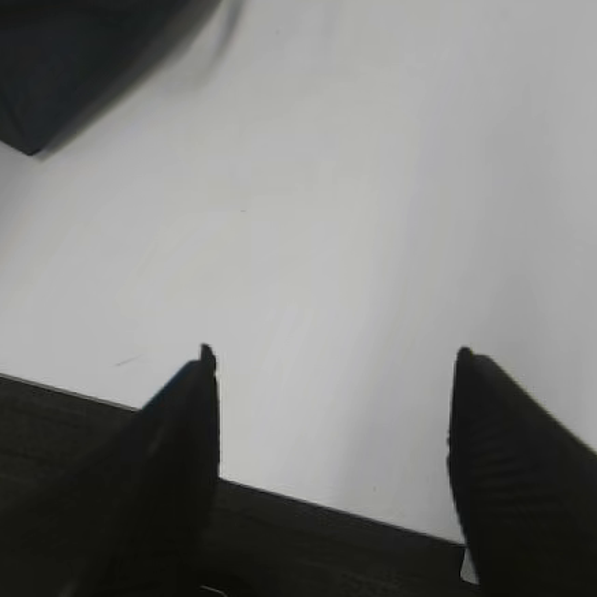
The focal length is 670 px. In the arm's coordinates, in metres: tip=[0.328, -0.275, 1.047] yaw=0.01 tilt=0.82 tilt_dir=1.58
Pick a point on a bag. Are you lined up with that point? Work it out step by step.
Bag: at (38, 41)
Spot straight below the gripper: (326, 494)
Gap right in the image ≈ -0.163 m
Gap up in the image ≈ 0.243 m
Image right, in the arm's axes = (cos(yaw), sin(yaw)) = (cos(0.01), sin(0.01)) = (1.000, 0.010)
Image up, in the arm's axes = (-sin(yaw), cos(yaw)) = (-0.010, 1.000)
Move = gap right × image right + gap up × image up = -0.163 × (1.000, 0.010) + 0.243 × (-0.010, 1.000) = (-0.165, 0.241) m
New position = tip + move = (0.328, -0.275) + (-0.165, 0.241) = (0.163, -0.034) m
Length of the move = √((-0.165)² + 0.241²) = 0.292 m
Lined up (within 0.02 m)? 0.292 ≥ 0.02, so no
